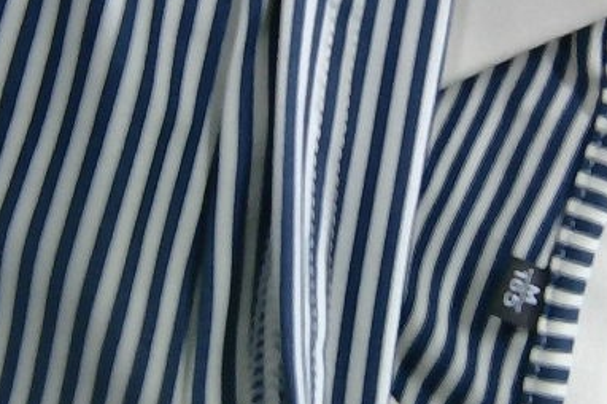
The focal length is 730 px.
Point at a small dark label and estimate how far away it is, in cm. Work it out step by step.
Location: (517, 301)
Edges: (509, 321), (532, 265)
Apparent size = sqrt((532 - 509)^2 + (321 - 265)^2) = 61 px
Real size ≈ 1.3 cm
Depth = focal length * real size / apparent size = 730 * 1.3 / 61 = 15.6 cm
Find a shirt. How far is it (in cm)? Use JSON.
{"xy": [193, 121], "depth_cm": 14.6}
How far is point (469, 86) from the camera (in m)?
0.17
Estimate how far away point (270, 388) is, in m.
0.14
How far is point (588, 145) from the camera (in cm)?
16.5
